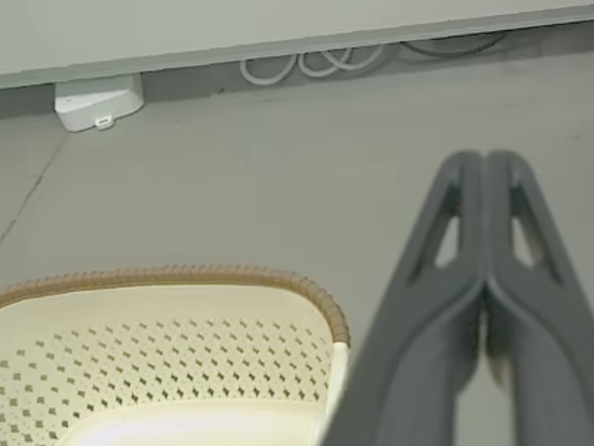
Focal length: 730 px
how far away is the spot at pixel column 163, row 55 from the camera in this shot
No need to be exact. -> 86 centimetres
how far away is the spot at pixel column 237, row 271 from the camera in this shot
No need to be exact. -> 51 centimetres
how far away is the spot at pixel column 252, row 135 from the camera in this shot
No need to be exact. -> 85 centimetres
how far away is the spot at pixel column 40, row 25 from the camera in this shot
No need to be exact. -> 86 centimetres
how far away is the spot at pixel column 369, row 116 from the camera in this shot
No need to be exact. -> 82 centimetres
how far away is the spot at pixel column 482, row 122 from the camera in this shot
No need to be exact. -> 77 centimetres
Guess how far the spot at pixel column 67, row 348 is from the lens. No need to be exact. -> 60 centimetres
